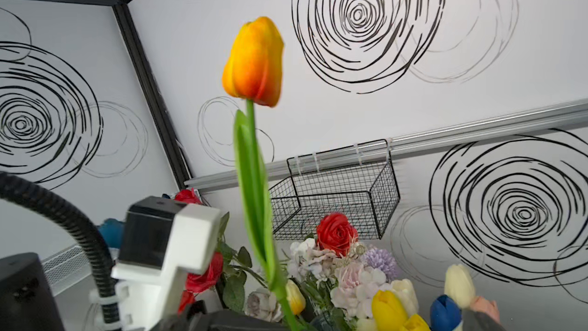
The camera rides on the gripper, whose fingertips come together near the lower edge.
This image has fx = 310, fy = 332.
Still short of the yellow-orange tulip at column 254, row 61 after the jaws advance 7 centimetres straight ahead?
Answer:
yes
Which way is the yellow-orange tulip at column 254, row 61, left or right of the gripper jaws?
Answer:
From what I can see, left.
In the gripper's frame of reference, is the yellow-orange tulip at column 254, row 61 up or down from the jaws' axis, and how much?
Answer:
It's 5.4 centimetres up in the gripper's frame.
